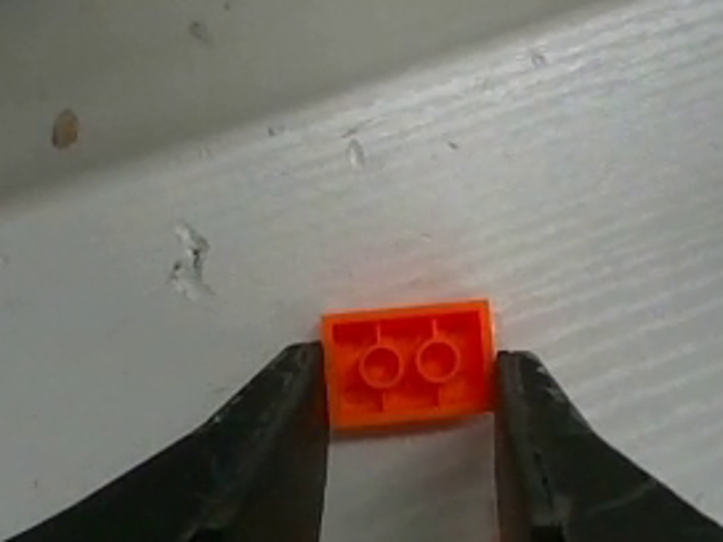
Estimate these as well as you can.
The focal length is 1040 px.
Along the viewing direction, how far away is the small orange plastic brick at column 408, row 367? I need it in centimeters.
14.9
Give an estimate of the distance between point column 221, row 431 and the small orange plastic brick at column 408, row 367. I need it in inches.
1.7
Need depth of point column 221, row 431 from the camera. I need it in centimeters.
11.2
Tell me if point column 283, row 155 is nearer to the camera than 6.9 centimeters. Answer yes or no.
No.
